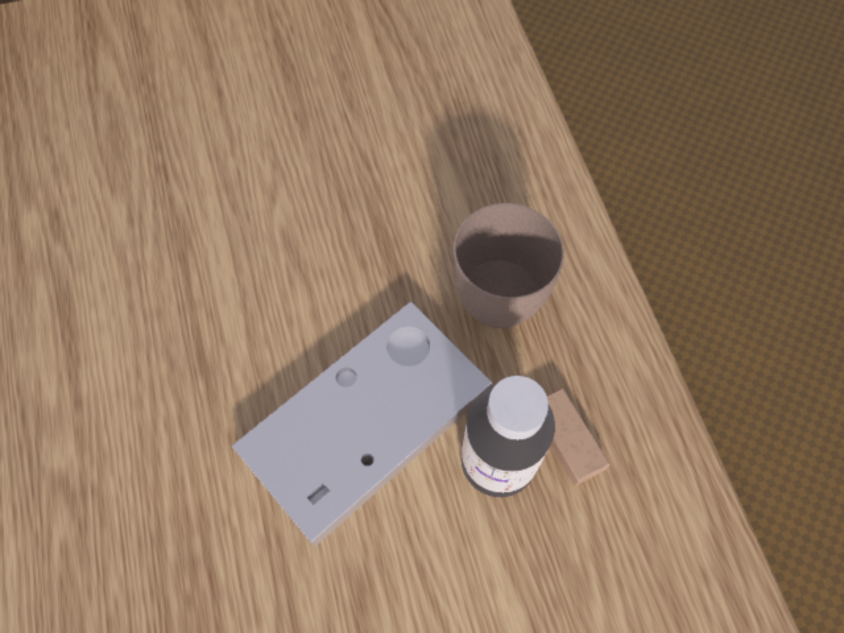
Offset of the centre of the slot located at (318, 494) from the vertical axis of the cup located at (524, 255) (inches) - 7.2 in
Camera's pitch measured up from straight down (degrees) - 25°
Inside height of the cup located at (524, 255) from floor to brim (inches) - 2.3 in
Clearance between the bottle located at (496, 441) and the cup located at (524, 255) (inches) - 2.2 in
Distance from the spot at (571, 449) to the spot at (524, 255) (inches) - 5.4 in
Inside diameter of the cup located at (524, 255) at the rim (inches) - 2.6 in
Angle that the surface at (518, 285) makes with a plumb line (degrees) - 90°
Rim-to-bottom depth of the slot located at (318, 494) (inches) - 0.4 in
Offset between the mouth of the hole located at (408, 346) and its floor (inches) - 0.4 in
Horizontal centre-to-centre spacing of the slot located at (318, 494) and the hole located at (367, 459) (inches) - 1.4 in
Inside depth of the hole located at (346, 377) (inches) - 0.3 in
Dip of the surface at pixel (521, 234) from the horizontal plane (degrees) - 84°
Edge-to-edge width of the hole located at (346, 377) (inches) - 0.5 in
